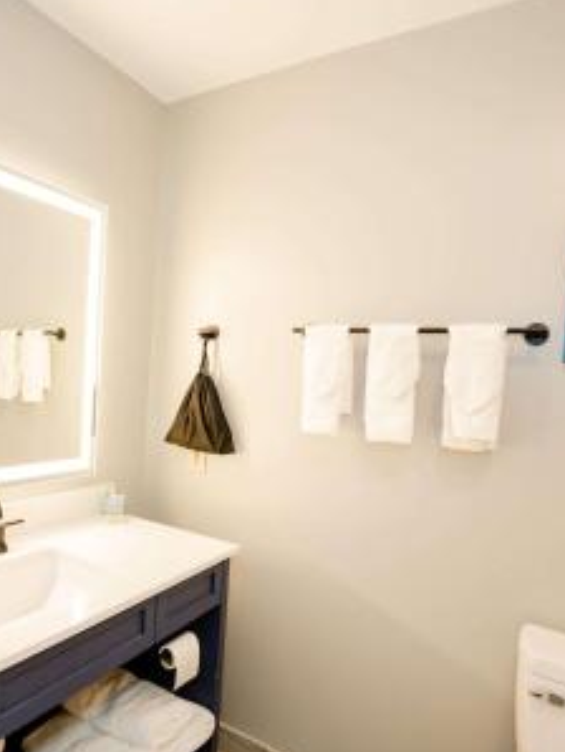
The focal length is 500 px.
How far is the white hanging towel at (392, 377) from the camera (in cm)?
150.5
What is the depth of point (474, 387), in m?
1.376
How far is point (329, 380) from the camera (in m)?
1.614
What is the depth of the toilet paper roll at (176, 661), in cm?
156.3
